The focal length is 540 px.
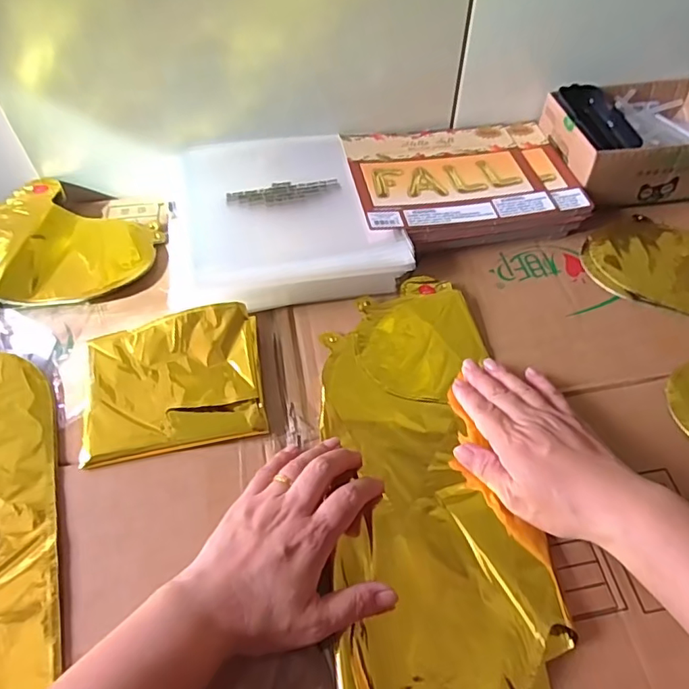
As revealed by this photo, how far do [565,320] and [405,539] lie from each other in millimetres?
259

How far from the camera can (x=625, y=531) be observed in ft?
1.051

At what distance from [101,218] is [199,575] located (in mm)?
412

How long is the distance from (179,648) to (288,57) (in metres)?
0.525

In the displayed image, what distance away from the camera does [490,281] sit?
530mm

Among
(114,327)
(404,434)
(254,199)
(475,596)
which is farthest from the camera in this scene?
(254,199)

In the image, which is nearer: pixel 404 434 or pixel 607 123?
pixel 404 434

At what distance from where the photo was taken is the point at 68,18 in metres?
0.486

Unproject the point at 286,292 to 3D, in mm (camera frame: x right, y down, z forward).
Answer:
(-54, -48, 500)

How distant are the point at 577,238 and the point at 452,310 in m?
0.183

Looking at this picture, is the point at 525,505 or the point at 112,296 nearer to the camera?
the point at 525,505

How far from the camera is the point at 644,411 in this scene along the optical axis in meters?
0.436

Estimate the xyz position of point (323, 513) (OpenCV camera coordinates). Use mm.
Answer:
(-14, 109, 345)

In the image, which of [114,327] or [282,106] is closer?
[114,327]

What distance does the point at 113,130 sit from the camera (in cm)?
57.3

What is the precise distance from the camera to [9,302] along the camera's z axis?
510 mm

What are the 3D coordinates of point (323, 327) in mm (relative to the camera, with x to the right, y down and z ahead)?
(-19, -15, 494)

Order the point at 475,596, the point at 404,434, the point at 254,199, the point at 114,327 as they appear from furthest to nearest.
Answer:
the point at 254,199, the point at 114,327, the point at 404,434, the point at 475,596

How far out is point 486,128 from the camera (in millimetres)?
636

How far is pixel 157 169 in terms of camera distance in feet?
2.011

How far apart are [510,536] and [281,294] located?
0.280 m

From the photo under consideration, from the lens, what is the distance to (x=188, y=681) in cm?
28.2

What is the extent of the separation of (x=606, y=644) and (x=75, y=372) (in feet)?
1.463
